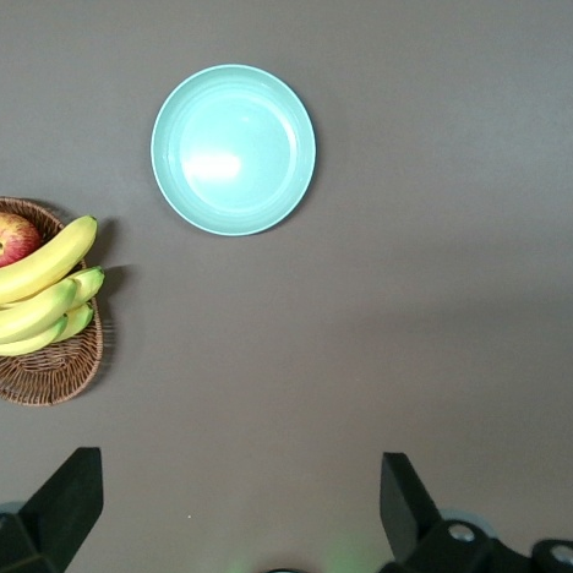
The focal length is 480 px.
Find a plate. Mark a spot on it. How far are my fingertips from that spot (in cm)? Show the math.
Where the fingertips would meet: pixel (242, 478), depth ≈ 16.4 cm
Plate: pixel (234, 149), depth ≈ 58.5 cm
Forward = object depth - fingertip depth = 58.5 - 16.4 = 42.1 cm
Right of the fingertips ≈ -3.6 cm
Down from the fingertips ≈ -24.6 cm
Distance = √(forward² + right² + down²) = √(42.1² + (-3.6)² + (-24.6)²) = 48.9 cm
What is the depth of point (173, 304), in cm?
63.6
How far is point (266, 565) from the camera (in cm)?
71.0
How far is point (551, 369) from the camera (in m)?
0.627
